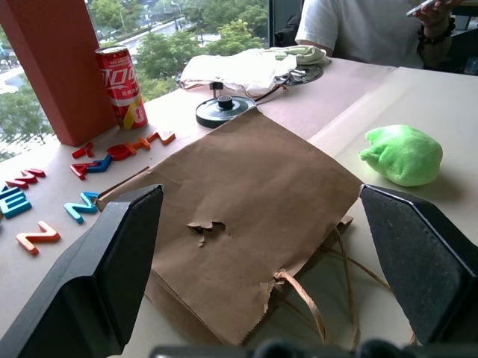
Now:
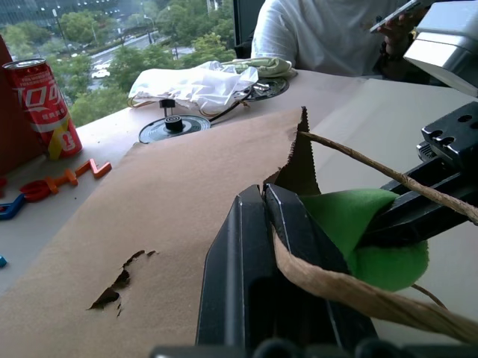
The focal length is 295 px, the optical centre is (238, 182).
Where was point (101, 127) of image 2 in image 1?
[159, 105]
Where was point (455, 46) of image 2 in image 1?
out of view
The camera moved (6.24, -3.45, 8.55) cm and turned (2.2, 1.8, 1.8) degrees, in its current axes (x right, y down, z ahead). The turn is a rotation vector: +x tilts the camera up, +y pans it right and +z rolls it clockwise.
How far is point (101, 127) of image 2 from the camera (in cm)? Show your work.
Match in image 1: (159, 105)
Lens distortion: small
Corrected for the turn = (159, 105) rotated by (-2.2, -1.8, -1.8) degrees = (148, 119)
Parallax in x = 148 - 101 = 47 px
Pixels from centre = 148 - 238 = -90 px
Depth = (focal length * move right - pixels from centre * move ahead) / parallax = (295 * 6.24 - (-90) * 8.55) / 47 = (1840.8 - (-769.5)) / 47 = 2610.3 / 47 = 55.5 cm
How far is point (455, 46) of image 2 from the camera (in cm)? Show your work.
Match in image 1: out of view, so can't triangulate
Depth: about 9.9 cm
